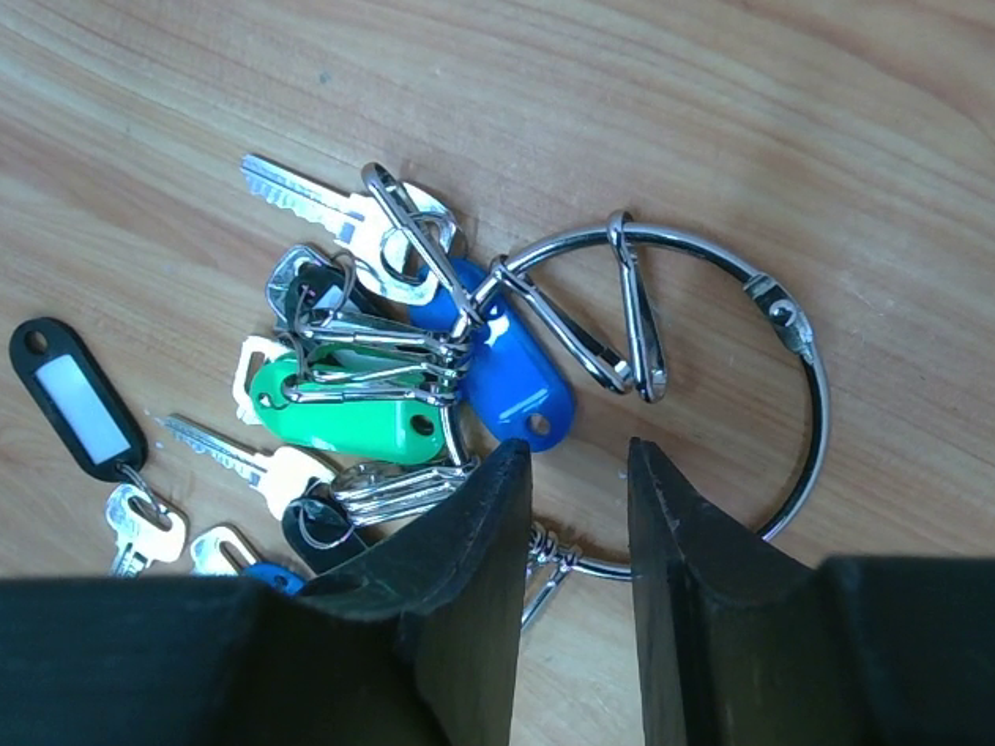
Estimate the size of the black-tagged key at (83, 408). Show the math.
Real size ≈ 4.5 cm
Edges: (25, 322), (122, 465)
Size in pixels = √((122 − 25)² + (465 − 322)²) = 173 px
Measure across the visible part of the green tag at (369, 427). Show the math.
Real size ≈ 4.8 cm
Edges: (251, 386), (439, 452)
Size in pixels = √((439 − 251)² + (452 − 386)²) = 199 px
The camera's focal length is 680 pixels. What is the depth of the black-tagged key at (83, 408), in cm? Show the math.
Distance = focal length × real size ÷ size in pixels = 680 × 4.5 ÷ 173 = 17.7 cm
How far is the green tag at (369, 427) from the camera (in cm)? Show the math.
Distance = focal length × real size ÷ size in pixels = 680 × 4.8 ÷ 199 = 16.4 cm
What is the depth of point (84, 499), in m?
0.197
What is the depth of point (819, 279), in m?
0.132
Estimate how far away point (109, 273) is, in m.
0.169
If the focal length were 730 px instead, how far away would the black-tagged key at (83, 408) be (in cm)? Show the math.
Distance = focal length × real size ÷ size in pixels = 730 × 4.5 ÷ 173 = 19.0 cm
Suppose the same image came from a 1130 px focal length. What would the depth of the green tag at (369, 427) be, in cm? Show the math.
Distance = focal length × real size ÷ size in pixels = 1130 × 4.8 ÷ 199 = 27.3 cm
